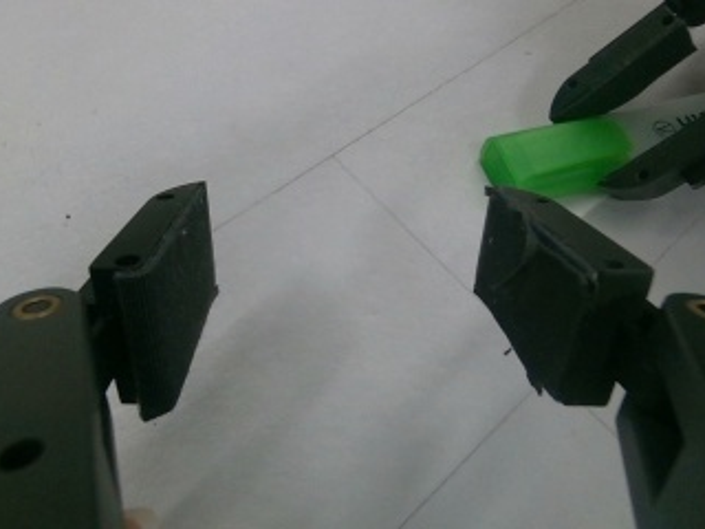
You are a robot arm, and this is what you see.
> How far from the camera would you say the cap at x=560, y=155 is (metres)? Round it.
0.15 metres.
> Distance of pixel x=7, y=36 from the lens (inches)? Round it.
7 inches.
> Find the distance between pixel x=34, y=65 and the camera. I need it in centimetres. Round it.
16 centimetres.
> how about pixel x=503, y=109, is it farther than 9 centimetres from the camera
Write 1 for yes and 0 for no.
1
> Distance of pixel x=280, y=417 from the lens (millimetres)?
121 millimetres.
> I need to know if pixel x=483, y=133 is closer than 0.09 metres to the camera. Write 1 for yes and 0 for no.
0
